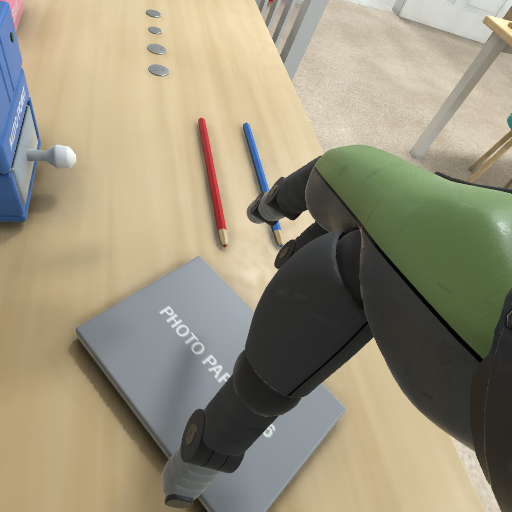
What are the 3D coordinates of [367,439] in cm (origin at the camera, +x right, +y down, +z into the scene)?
(7.3, 12.1, 24.6)

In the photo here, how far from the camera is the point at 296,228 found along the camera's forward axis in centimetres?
34.6

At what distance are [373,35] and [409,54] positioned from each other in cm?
31.3

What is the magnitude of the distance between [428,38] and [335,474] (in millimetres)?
3834

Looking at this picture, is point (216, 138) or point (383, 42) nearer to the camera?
point (216, 138)

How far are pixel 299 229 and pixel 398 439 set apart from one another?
0.18 meters

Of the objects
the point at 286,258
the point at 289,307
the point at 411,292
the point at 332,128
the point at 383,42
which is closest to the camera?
the point at 411,292

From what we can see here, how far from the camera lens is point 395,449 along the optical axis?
247mm

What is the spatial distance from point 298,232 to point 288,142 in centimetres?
13.5

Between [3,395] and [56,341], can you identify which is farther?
[56,341]

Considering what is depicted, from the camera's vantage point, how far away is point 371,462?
238 millimetres

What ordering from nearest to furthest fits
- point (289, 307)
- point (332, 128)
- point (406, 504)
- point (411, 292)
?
1. point (411, 292)
2. point (289, 307)
3. point (406, 504)
4. point (332, 128)

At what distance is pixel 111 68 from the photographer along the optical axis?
1.385 feet

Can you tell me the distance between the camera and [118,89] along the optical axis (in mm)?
402

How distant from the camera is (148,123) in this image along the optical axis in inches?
15.01

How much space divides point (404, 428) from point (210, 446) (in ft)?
0.63

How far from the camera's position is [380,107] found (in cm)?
218.3

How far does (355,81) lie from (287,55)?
1.74 m

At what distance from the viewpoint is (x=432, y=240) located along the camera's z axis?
0.223 feet

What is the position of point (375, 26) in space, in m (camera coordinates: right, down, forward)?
(0.965, -1.853, 3.015)

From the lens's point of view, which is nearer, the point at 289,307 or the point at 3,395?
the point at 289,307

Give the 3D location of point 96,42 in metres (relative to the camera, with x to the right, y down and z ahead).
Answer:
(-0.191, -0.255, 0.446)

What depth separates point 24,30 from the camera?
1.387 feet
